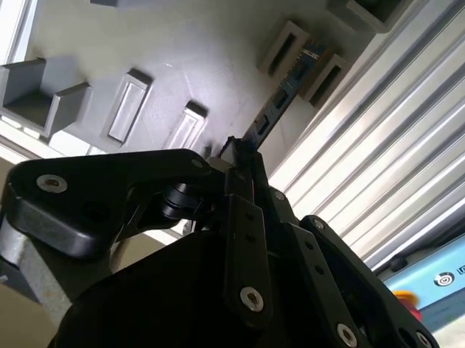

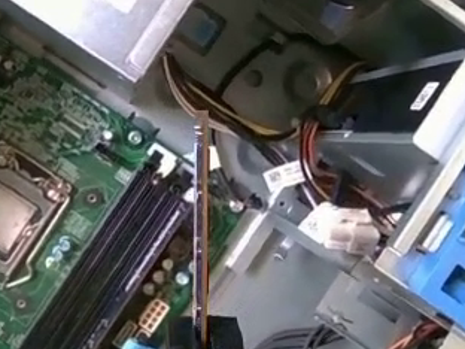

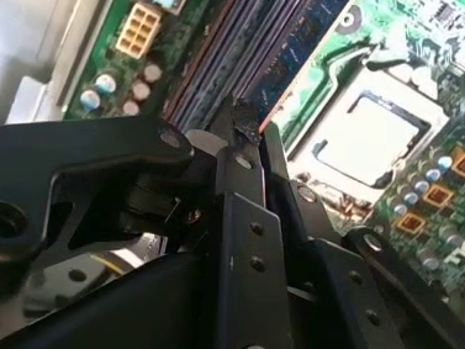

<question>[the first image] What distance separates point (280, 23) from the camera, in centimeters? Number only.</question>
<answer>19.6</answer>
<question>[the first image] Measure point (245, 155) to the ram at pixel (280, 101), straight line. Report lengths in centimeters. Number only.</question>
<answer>3.2</answer>
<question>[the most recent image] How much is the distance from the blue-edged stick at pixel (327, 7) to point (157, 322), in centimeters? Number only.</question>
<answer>12.9</answer>
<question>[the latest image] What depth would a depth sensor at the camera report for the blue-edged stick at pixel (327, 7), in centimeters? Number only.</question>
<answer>16.5</answer>
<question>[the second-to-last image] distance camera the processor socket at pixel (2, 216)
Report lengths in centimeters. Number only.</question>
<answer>32.6</answer>
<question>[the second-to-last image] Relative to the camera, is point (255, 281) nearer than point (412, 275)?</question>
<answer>nope</answer>
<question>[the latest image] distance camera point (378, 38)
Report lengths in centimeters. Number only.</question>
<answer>19.0</answer>
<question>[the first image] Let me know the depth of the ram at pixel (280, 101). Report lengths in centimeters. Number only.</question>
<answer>14.4</answer>
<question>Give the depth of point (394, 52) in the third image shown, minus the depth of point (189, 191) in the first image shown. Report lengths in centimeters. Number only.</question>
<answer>8.6</answer>
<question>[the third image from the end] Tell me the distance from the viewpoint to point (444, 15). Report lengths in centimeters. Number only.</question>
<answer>19.7</answer>
